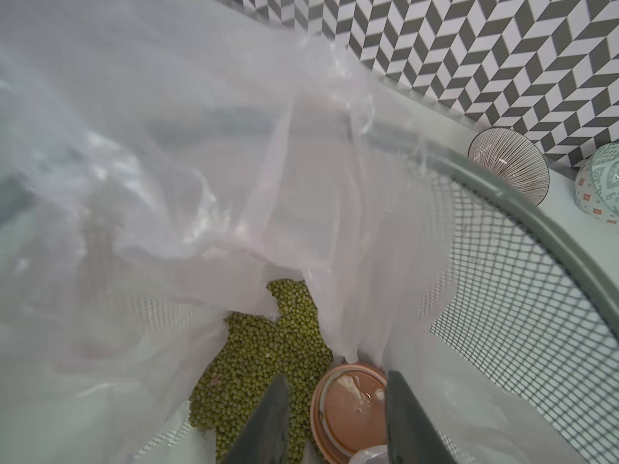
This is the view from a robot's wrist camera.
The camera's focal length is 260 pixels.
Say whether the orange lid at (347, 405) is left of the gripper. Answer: no
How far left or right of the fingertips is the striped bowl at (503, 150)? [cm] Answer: right 27.4 cm
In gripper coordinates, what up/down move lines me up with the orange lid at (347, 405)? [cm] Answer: down 19.7 cm
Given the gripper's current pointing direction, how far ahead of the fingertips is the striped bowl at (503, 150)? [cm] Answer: about 35.2 cm
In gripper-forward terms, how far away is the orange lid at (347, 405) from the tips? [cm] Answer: about 12.0 cm
